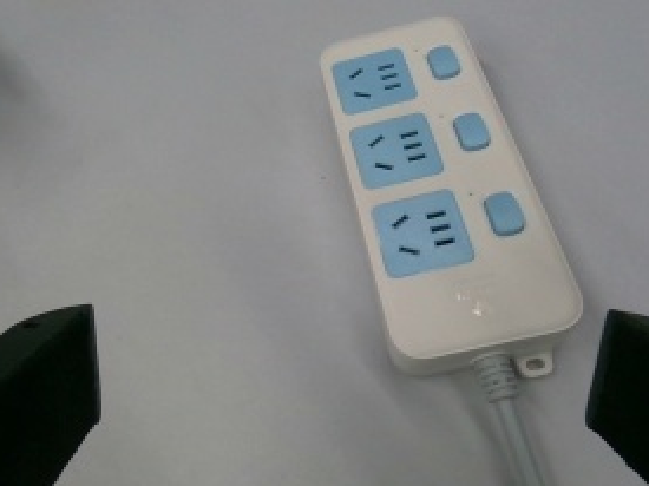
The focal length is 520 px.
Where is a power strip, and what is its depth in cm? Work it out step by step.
Position in the image: (480, 293)
Opposite edges: (362, 227), (532, 186)
Apparent size = √((532 - 362)² + (227 - 186)²) = 175 px
Actual size ≈ 6.9 cm
Depth = focal length × actual size / apparent size = 520 × 6.9 / 175 = 20.5 cm
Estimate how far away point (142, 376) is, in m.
0.234
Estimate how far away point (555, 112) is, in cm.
24.6
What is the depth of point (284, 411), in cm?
21.5
